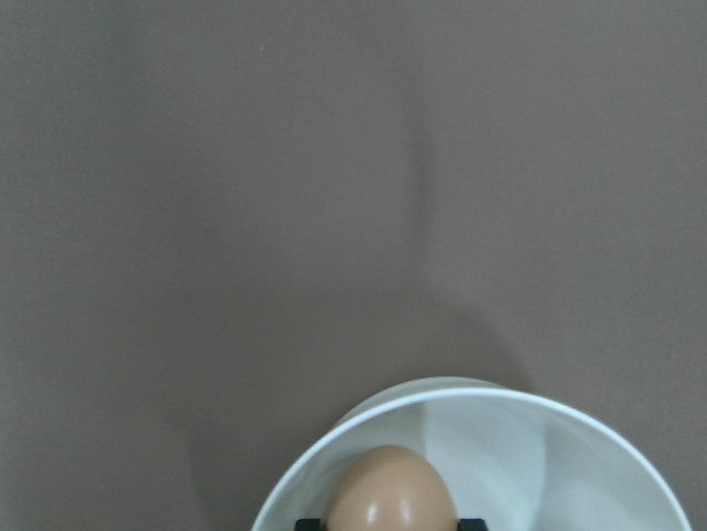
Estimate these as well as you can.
- the depth at the spot at <516, 153>?
- About 16.7 cm
- the depth at the spot at <453, 230>?
- About 17.0 cm
- the depth at the spot at <135, 408>?
- About 17.9 cm
